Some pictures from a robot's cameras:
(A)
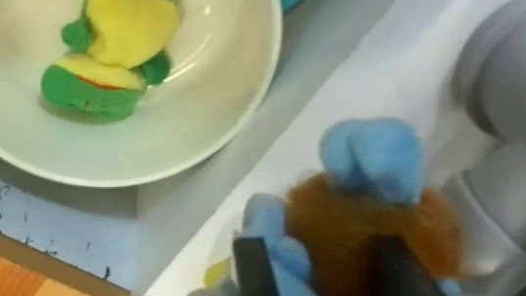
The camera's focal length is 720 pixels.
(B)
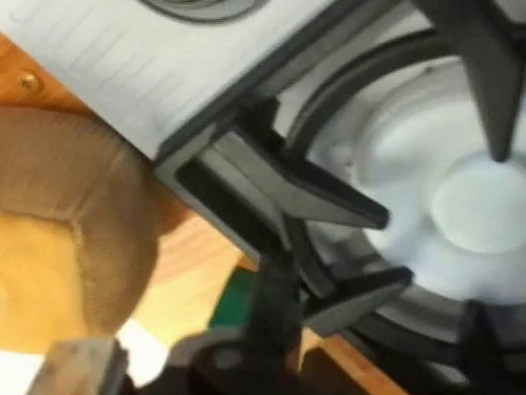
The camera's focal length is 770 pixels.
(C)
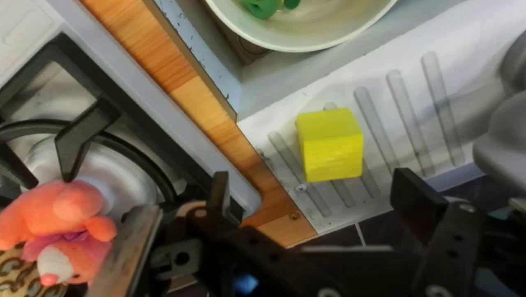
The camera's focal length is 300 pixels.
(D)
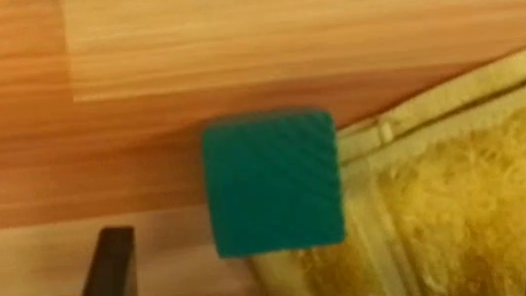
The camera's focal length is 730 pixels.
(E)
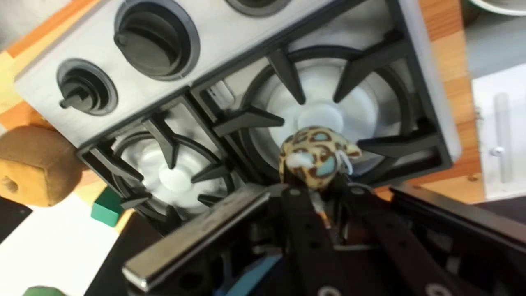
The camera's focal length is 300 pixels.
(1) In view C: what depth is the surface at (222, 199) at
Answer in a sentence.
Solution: Seen from the camera, the surface at (222, 199) lies at a depth of 5.0 in.
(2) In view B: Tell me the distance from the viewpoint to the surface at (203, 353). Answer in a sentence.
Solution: The distance between the camera and the surface at (203, 353) comes out to 4.7 in.
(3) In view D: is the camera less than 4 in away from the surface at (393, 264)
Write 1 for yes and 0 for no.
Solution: 0
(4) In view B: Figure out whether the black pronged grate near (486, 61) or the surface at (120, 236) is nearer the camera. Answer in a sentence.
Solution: Of the surface at (120, 236) and the black pronged grate near (486, 61), the lower depth value goes to the black pronged grate near (486, 61).
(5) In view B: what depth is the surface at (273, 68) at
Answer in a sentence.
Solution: Relative to the camera, the surface at (273, 68) sits at a depth of 7.4 in.
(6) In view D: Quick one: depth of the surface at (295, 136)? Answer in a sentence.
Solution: The camera sees the surface at (295, 136) at a depth of 6.6 in.
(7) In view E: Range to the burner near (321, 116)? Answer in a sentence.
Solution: The range from the camera to the burner near (321, 116) is 7.8 in.
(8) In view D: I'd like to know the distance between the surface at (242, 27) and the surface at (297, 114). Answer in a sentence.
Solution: The vector from the surface at (242, 27) to the surface at (297, 114) has a length of 1.2 in.
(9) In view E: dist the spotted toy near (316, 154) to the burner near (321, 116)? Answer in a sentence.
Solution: The Euclidean distance from the spotted toy near (316, 154) to the burner near (321, 116) measures 2.2 in.
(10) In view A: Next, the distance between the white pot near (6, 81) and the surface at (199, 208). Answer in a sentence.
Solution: The 3D distance between the white pot near (6, 81) and the surface at (199, 208) comes to 3.8 in.
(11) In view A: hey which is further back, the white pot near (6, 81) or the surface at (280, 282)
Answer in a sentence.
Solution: In terms of distance to the camera, between the white pot near (6, 81) and the surface at (280, 282) the larger belongs to the white pot near (6, 81).
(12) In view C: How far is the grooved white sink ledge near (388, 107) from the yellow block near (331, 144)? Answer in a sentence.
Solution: Going straight from the grooved white sink ledge near (388, 107) to the yellow block near (331, 144) covers 1.9 in.
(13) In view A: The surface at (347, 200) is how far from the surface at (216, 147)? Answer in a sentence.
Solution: Measured point to point, the surface at (216, 147) and the surface at (347, 200) are 4.3 in apart.
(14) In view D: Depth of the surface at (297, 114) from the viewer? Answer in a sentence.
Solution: The camera is separated from the surface at (297, 114) by 6.5 in.
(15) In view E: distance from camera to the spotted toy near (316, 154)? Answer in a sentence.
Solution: The estimated depth of the spotted toy near (316, 154) from the camera is 5.9 in.
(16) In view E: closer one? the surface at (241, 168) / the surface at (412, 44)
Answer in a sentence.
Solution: Comparing how far the surface at (241, 168) and the surface at (412, 44) are from the camera, the nearer is the surface at (412, 44).
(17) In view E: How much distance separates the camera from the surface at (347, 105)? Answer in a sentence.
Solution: The surface at (347, 105) has a depth from the camera of 7.6 in.
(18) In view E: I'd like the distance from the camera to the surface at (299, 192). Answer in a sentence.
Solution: From the lens, the surface at (299, 192) is about 5.1 in away.
